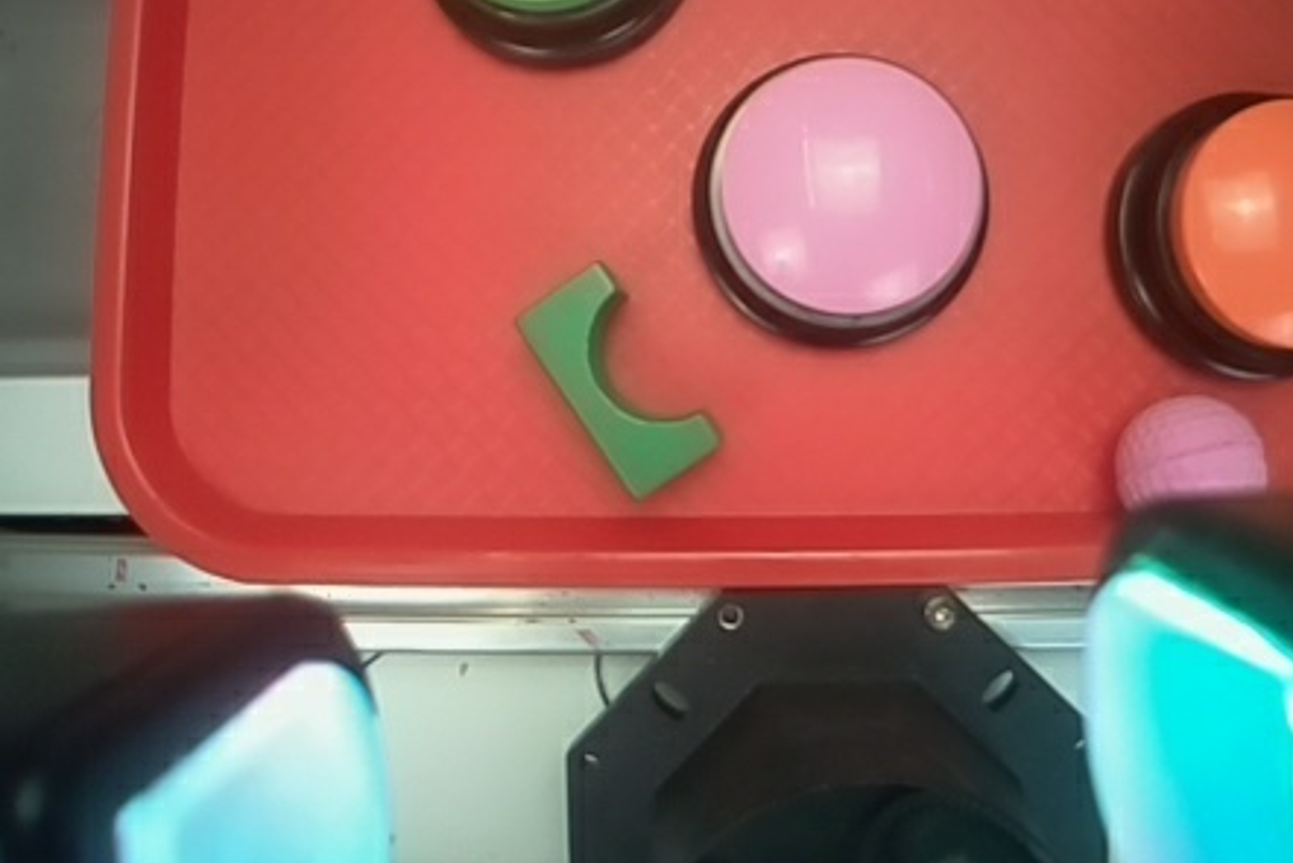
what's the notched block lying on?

the red tray

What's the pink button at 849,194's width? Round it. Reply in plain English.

8 cm wide.

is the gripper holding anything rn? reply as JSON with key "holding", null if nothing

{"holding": null}

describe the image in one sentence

A wrist camera view of a red tray with green, pink and orange dome buttons, a green block with a curved cutout and a pink ball, with gripper fingers at the bottom corners.

